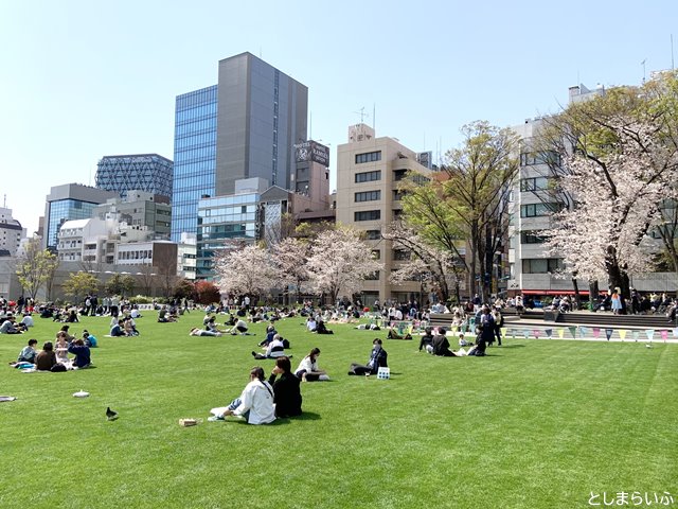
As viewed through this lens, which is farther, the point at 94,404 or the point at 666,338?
the point at 666,338

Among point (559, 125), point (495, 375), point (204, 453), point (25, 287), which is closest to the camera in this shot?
point (204, 453)

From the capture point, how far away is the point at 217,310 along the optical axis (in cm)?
5478

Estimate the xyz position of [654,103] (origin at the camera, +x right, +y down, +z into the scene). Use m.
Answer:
(21.16, -10.14, 33.53)

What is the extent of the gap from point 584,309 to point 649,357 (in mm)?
31139

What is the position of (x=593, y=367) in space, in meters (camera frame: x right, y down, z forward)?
(8.50, 3.76, 16.66)

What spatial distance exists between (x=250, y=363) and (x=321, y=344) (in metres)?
7.30

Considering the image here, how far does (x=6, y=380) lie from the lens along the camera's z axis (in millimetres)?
13422

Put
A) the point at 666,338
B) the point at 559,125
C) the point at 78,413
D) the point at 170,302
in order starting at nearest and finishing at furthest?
1. the point at 78,413
2. the point at 666,338
3. the point at 559,125
4. the point at 170,302

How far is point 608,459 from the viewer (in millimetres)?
7391

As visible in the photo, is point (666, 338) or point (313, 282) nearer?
point (666, 338)

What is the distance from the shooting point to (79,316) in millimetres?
43219

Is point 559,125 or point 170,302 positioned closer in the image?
point 559,125

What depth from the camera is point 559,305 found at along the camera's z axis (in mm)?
42031

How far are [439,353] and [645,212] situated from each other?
26.1m

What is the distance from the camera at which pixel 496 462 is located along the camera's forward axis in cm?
721

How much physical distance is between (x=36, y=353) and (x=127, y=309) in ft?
88.5

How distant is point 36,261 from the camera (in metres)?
71.0

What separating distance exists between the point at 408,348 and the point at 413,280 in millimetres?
55949

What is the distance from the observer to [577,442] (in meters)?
8.20

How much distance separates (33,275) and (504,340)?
2653 inches

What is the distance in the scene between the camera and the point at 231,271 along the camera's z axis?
75.4m

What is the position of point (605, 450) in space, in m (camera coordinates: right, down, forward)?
(4.18, 3.07, 7.83)
